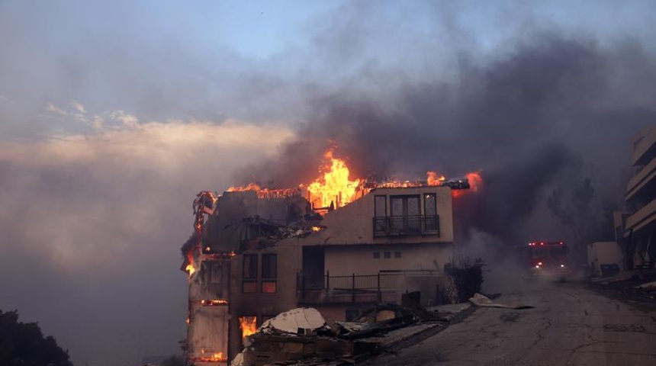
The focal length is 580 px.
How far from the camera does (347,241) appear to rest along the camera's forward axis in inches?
1468

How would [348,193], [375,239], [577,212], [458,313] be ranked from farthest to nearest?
[577,212], [348,193], [375,239], [458,313]

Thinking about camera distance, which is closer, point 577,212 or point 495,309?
point 495,309

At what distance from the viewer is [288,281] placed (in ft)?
119

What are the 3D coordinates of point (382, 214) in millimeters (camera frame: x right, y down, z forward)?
(3508, 2036, 37469)

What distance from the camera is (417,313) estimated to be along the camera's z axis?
19219mm

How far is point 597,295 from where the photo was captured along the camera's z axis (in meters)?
25.6

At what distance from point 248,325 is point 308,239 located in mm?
6479

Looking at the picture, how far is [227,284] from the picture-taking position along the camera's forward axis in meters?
37.7

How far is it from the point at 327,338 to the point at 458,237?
31.0 m

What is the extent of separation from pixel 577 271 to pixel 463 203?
12.3 metres

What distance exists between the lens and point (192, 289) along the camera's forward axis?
39.2 metres

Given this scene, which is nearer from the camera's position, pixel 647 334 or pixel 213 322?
pixel 647 334

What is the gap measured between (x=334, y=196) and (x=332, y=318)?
47.6ft

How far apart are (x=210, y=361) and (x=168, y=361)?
57.0ft

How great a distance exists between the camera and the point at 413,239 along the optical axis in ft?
122

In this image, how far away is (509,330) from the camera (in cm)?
1591

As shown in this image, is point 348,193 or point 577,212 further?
point 577,212

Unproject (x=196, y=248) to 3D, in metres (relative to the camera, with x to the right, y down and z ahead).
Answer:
(-9.75, 4.83, 43.19)

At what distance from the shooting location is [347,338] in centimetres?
1448

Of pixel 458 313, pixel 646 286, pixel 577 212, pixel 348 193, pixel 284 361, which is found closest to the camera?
pixel 284 361

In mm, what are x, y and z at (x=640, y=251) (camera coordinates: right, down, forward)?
(26491, 5790, 49406)

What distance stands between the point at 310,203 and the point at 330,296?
11.5 metres
